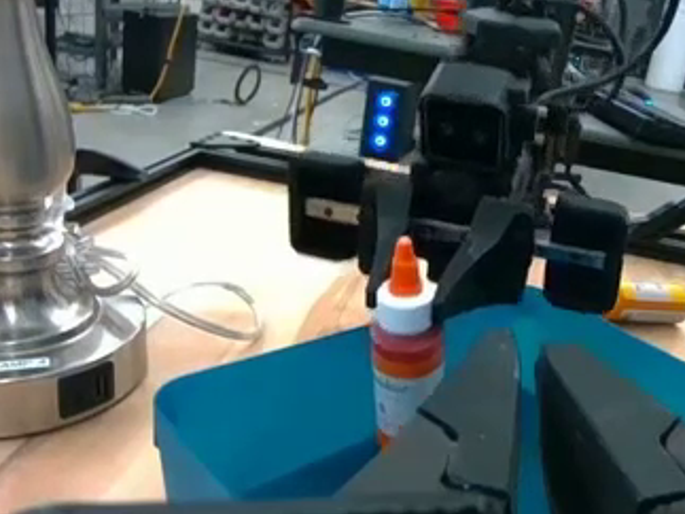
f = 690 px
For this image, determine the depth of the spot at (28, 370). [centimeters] Roughly 41.3 centimeters from the viewpoint.
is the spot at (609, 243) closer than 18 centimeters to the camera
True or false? false
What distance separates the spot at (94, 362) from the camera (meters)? The spot at (94, 362) sits about 0.427 meters away.
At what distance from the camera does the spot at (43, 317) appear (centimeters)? Roughly 42.8 centimeters from the viewpoint.
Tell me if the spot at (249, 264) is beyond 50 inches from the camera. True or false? false
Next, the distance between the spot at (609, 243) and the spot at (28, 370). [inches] It's about 12.6 inches.
